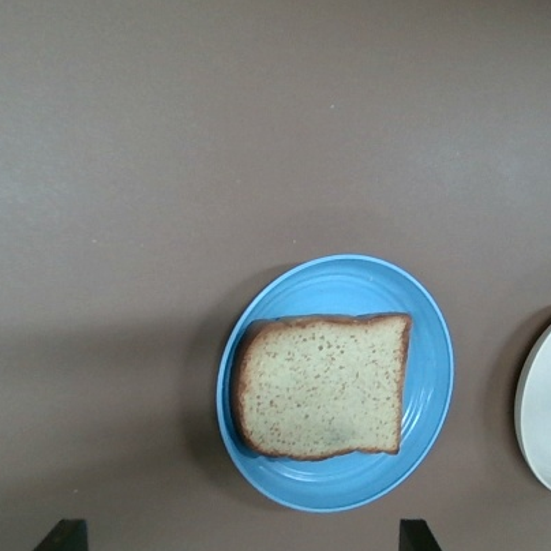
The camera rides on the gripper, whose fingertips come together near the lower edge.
(1) The blue plate seen at [427, 407], left of the hand or right of it?
A: right
B: left
Solution: A
(2) What's the camera's distance to the blue plate seen at [427, 407]?
A: 44 cm
B: 68 cm
Solution: A
